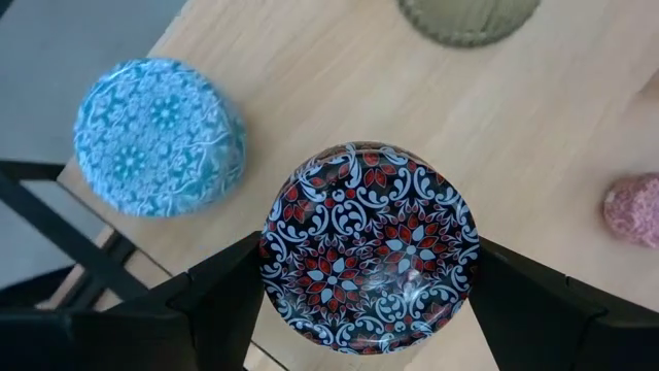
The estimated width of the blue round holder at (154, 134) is 6.2 centimeters.
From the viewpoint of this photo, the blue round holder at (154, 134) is 12.1 centimeters away.
